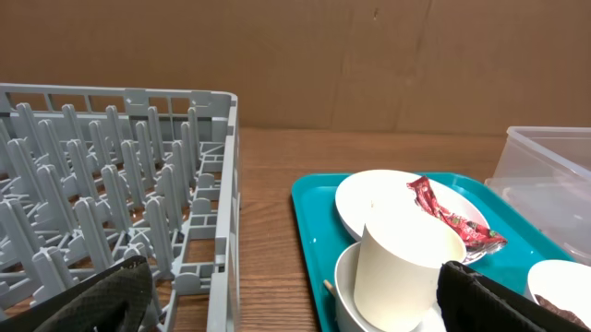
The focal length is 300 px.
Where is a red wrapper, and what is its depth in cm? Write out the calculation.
Location: (481, 238)
Endpoints: (409, 183), (495, 251)
Apparent size = sqrt((495 - 409)^2 + (251 - 183)^2) = 110 px
Physical size ≈ 12.9 cm
Distance from the camera = focal length * physical size / apparent size = 300 * 12.9 / 110 = 35.2 cm
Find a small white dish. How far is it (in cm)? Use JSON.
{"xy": [559, 278], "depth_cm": 27.0}
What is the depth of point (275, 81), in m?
0.568
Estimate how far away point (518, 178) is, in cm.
42.3
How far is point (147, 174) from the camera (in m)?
0.391
